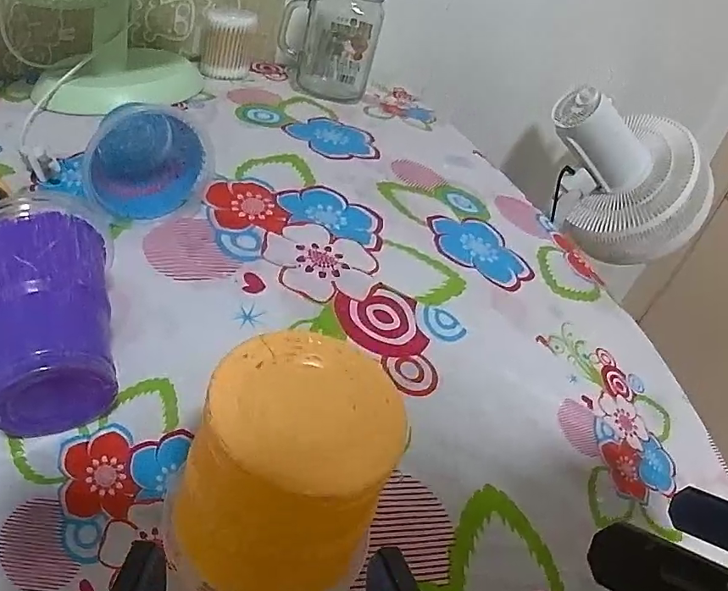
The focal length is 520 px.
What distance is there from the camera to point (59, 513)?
15.6 centimetres

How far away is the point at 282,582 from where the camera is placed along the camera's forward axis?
13.6 centimetres

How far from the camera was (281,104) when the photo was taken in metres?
0.504

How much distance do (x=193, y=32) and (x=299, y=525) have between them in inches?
24.01

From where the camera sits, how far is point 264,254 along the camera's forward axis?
30.3 centimetres

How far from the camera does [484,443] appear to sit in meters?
0.244

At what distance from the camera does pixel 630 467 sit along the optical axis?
265 mm

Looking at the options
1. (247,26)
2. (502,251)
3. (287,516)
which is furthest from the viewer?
(247,26)

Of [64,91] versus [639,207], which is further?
[639,207]

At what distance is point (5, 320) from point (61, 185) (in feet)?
0.651

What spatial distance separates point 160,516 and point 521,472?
169mm

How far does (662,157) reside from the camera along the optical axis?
717mm

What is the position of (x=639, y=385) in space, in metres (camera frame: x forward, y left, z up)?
(0.326, -0.195, -0.050)

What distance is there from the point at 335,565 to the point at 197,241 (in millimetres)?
213

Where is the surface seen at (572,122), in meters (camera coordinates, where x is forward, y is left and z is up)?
(0.708, -0.315, 0.269)

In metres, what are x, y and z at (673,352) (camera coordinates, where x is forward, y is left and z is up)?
(1.223, -0.838, -0.097)

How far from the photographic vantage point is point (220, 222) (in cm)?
31.8

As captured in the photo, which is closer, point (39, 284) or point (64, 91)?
point (39, 284)

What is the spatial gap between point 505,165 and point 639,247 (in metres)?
0.291

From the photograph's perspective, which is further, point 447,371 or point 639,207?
point 639,207

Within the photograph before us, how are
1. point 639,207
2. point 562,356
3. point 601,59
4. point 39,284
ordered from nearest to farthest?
1. point 39,284
2. point 562,356
3. point 639,207
4. point 601,59

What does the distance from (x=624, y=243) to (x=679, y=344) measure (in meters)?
0.670

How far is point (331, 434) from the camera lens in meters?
0.124
